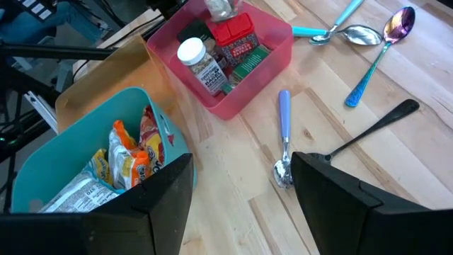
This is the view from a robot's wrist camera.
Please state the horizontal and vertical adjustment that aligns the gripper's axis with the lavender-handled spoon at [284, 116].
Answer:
right 82 millimetres, then down 58 millimetres
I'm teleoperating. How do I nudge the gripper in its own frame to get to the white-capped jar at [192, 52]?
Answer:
left 60 millimetres, then up 37 millimetres, then forward 271 millimetres
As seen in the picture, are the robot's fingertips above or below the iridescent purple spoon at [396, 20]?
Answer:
below
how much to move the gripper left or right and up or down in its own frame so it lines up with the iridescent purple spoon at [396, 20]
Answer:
right 248 millimetres, then up 83 millimetres
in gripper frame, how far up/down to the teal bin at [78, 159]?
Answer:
down 151 millimetres
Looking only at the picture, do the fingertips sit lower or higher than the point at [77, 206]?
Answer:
higher
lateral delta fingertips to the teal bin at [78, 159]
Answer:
left 282 millimetres
